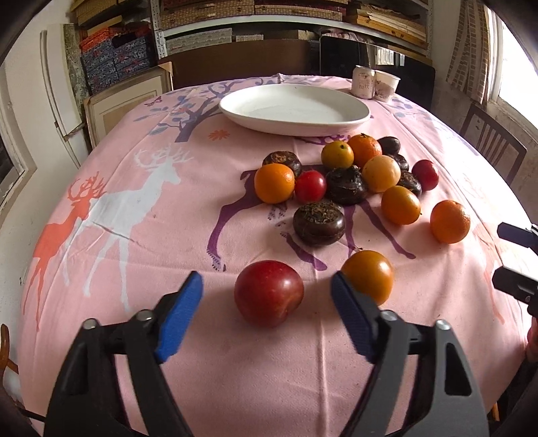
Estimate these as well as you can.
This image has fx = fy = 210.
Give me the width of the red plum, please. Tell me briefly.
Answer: Just about 3.9 centimetres.
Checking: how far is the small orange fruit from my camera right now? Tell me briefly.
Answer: 10.7 centimetres, roughly.
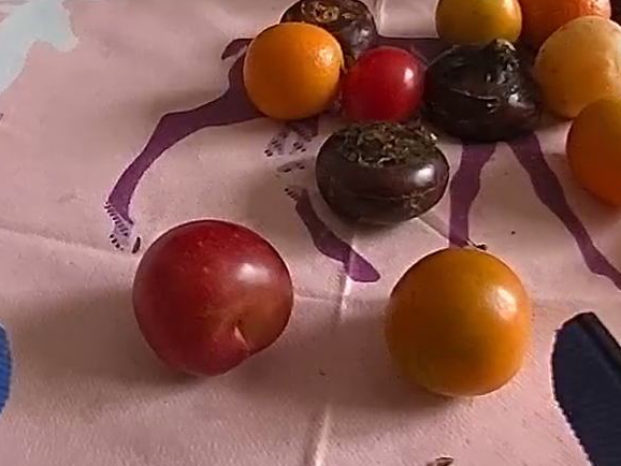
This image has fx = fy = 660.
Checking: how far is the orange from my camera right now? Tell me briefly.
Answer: 14.7 centimetres, roughly.
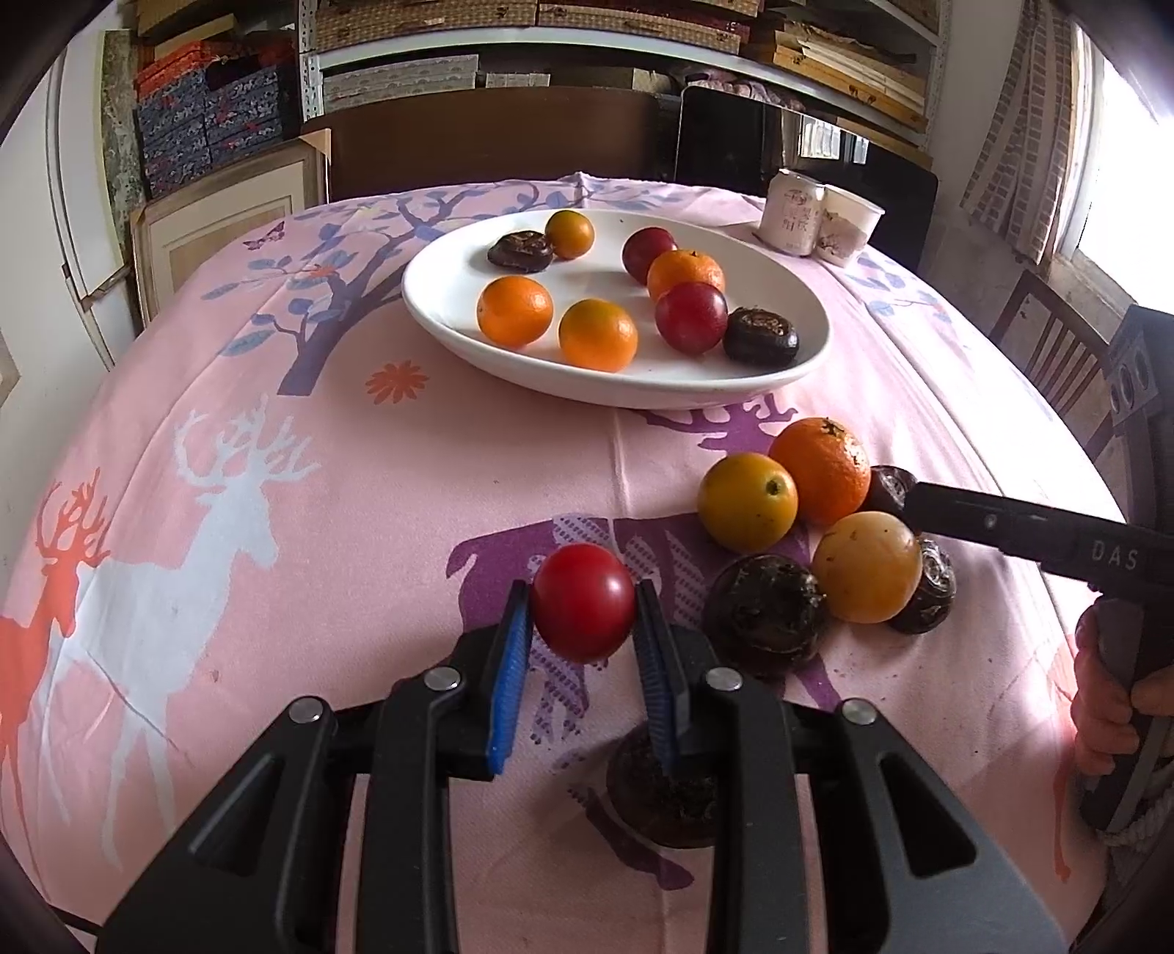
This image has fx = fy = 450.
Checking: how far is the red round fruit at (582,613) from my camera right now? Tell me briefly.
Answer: 10.6 centimetres, roughly.
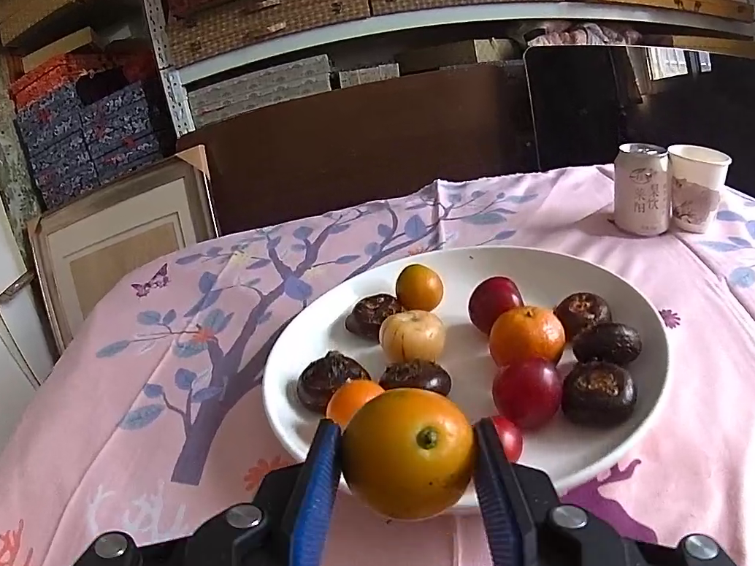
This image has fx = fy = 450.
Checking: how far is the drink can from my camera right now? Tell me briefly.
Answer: 39.6 centimetres, roughly.
